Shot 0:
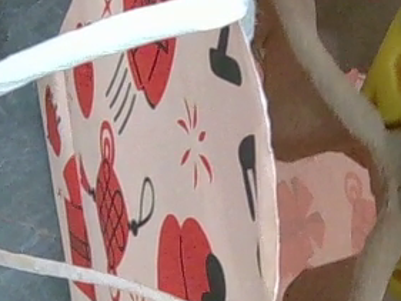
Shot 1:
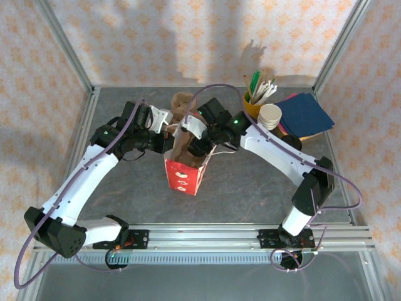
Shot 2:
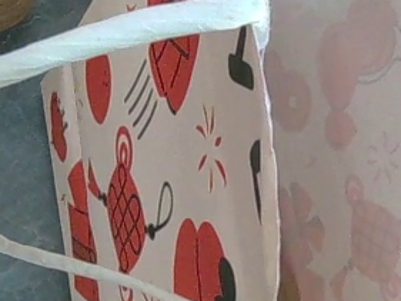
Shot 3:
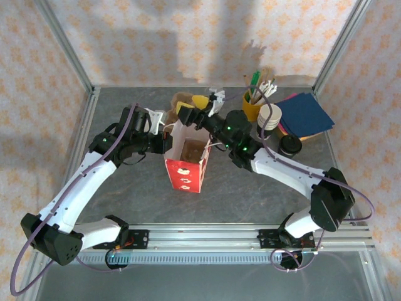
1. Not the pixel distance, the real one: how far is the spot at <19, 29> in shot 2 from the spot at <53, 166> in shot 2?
9.2 cm
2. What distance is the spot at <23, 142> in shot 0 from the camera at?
33.4 cm
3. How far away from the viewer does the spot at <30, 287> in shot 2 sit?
31.4 cm
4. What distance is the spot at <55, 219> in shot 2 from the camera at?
32.5 cm
